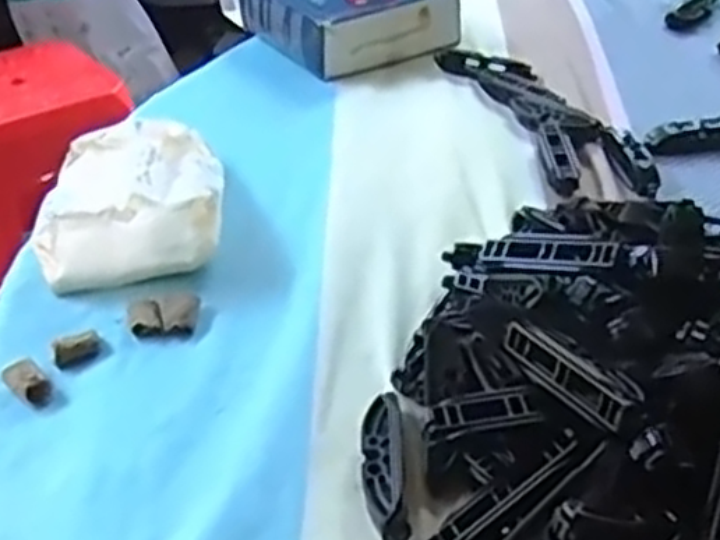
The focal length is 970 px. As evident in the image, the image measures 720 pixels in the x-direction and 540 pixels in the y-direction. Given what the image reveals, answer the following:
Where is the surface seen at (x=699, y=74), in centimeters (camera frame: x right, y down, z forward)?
(28.5, -16.4, 80.5)

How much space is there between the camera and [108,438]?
0.458 m

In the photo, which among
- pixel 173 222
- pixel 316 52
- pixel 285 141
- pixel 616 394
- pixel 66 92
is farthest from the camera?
pixel 66 92

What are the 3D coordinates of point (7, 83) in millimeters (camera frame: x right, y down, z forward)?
(-602, -319, 1641)

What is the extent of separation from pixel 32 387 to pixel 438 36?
0.480 metres

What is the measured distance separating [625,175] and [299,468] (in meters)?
0.328

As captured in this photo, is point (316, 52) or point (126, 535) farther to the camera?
point (316, 52)

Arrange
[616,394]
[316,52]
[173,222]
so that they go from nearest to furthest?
[616,394] → [173,222] → [316,52]

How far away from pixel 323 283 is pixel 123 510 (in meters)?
0.184

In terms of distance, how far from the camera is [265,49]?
828 millimetres

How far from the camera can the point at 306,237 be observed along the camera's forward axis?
59.7 centimetres

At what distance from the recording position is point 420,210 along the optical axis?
617 mm

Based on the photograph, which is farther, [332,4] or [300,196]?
[332,4]

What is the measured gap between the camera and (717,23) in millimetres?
883

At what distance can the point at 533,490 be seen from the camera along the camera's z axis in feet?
1.255

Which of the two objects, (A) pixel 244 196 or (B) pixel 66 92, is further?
(B) pixel 66 92

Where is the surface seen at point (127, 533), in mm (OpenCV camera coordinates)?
(-98, 111, 414)

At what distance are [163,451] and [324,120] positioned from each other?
344 mm

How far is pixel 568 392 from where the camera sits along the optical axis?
0.396 meters

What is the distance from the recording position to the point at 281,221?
61.7cm

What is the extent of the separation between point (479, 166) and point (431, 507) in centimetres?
29.9

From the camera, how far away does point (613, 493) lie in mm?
365

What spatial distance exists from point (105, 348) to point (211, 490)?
0.121m
